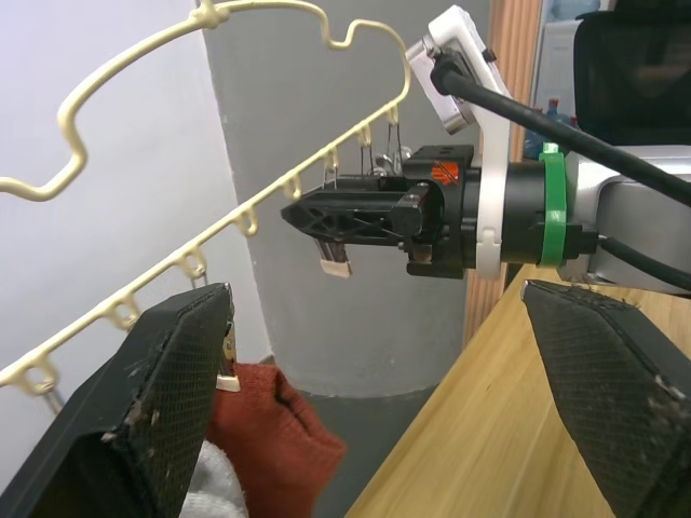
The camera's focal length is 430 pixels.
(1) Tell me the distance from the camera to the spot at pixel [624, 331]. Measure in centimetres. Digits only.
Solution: 7.0
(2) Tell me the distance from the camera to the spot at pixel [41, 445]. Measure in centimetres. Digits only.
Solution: 5.6
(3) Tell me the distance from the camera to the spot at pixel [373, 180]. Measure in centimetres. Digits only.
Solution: 20.4
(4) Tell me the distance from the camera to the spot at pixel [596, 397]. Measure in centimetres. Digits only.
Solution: 7.5
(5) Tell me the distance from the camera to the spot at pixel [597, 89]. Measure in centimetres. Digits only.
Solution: 110.5
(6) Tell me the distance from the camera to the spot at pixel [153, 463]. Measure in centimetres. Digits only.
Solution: 6.2
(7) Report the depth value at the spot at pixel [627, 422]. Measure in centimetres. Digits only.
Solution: 6.7
